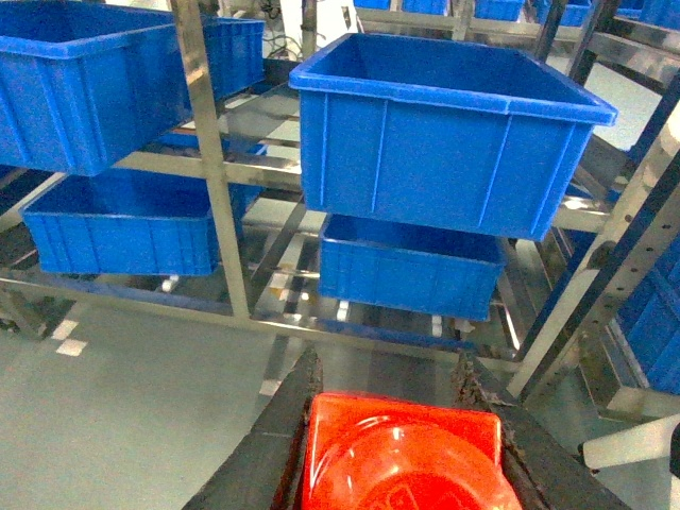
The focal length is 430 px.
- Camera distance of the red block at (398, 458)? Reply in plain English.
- Seen from the camera, the red block at (398, 458) lies at a depth of 64 millimetres.
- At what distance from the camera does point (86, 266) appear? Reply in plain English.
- The distance between the lens and point (86, 266) is 1033 millimetres.
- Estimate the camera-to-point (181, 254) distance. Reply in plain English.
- The distance between the lens and point (181, 254) is 1037 millimetres.
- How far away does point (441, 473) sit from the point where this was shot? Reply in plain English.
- Point (441, 473) is at a depth of 63 millimetres.
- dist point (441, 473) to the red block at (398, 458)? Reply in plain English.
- distance from point (441, 473) to the red block at (398, 458) is roughly 6 millimetres
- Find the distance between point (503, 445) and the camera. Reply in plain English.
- Along the camera's viewing axis, point (503, 445) is 71 millimetres out.
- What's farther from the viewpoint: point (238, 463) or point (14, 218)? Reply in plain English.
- Of point (238, 463) and point (14, 218), the camera is farther from point (14, 218).
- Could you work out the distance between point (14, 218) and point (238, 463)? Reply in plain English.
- The vector from point (14, 218) to point (238, 463) has a length of 1410 millimetres.
